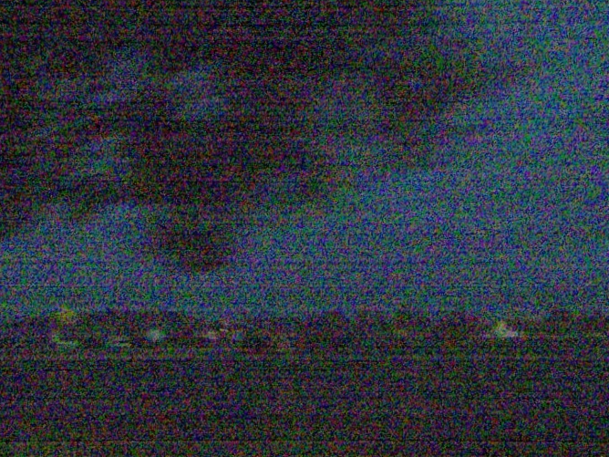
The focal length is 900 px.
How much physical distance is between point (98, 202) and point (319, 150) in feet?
12.0

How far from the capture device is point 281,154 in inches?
301

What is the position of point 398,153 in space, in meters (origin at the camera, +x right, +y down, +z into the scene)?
(0.68, -0.51, 6.66)

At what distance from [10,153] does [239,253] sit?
2899 mm

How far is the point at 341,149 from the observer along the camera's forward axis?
764cm

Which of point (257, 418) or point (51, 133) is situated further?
point (257, 418)

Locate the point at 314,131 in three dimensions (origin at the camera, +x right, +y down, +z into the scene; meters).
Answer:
(0.07, -0.72, 7.27)

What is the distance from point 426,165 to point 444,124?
73 centimetres

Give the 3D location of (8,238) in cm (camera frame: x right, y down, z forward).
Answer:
(-383, 12, 1152)

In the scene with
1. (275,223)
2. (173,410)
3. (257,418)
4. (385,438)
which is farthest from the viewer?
(173,410)

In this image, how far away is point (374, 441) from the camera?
2517cm

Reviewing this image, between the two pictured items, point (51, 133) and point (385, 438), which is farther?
point (385, 438)

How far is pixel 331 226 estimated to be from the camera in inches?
266

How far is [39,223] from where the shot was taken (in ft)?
30.1

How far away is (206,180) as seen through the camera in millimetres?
10127

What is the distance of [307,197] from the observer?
7.91m

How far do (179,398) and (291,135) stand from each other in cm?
4067

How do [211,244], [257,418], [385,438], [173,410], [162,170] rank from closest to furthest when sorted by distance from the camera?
1. [162,170]
2. [211,244]
3. [385,438]
4. [257,418]
5. [173,410]

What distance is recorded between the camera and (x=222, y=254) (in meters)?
10.2

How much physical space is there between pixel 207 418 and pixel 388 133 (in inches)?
1092

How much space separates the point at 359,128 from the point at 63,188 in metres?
4.83

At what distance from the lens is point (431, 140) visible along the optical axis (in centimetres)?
701
